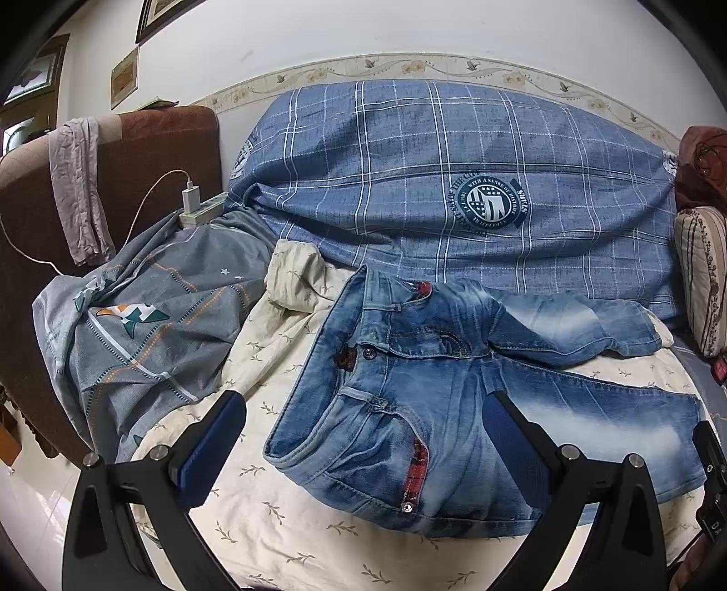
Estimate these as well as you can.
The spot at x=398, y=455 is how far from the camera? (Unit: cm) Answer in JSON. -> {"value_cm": 21.8}
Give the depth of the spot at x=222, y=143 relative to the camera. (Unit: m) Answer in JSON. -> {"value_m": 0.819}
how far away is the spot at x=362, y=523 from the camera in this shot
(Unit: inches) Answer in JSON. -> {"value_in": 7.2}
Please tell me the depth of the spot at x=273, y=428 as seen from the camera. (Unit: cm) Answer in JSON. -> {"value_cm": 23.5}
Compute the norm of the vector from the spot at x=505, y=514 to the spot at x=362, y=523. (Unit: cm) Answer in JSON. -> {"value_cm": 12.0}
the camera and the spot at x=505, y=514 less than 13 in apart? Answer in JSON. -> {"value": true}
